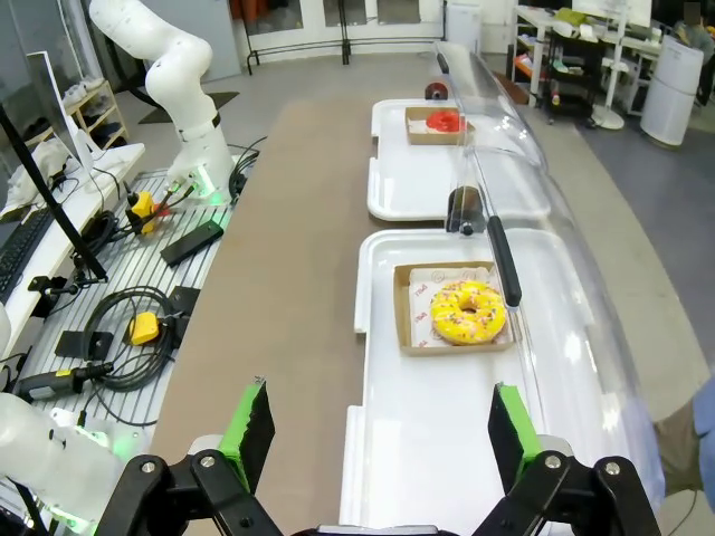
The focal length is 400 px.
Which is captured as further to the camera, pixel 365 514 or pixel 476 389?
pixel 476 389

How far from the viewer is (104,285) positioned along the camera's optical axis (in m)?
0.83

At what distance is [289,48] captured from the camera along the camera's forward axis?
3866 mm

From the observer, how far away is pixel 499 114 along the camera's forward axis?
51.6 cm

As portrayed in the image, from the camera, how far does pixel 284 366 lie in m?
0.49

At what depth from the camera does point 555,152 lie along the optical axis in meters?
2.33

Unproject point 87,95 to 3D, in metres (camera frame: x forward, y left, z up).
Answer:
(2.301, 2.008, 1.356)

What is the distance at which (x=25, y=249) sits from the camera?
826 mm

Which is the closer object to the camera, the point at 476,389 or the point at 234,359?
the point at 476,389

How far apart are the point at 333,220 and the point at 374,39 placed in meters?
4.01

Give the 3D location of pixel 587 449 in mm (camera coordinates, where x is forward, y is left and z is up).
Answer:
(365, -250, -188)

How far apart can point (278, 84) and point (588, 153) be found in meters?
2.73

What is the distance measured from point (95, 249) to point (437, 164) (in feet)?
2.69

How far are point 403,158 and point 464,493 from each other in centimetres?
61.1

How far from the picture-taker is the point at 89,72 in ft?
10.11

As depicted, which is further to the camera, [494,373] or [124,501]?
[494,373]

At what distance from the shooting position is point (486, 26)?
355.0 centimetres

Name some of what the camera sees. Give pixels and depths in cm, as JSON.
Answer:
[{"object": "yellow donut", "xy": [468, 312], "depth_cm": 49.8}]
